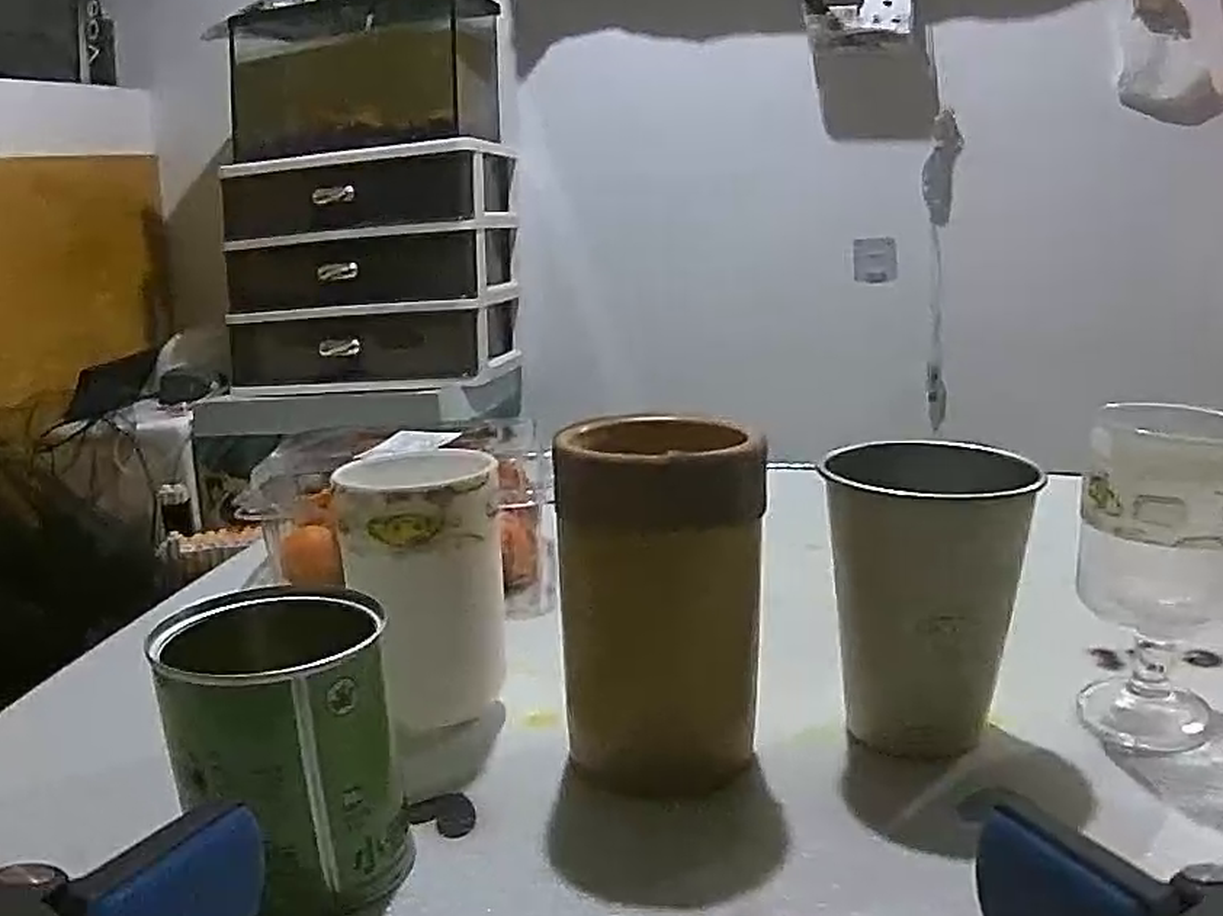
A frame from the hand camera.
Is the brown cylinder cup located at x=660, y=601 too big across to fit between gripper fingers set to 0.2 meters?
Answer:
No
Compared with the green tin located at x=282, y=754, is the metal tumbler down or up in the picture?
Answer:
Up
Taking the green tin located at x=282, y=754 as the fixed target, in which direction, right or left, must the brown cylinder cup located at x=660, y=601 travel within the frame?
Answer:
Left
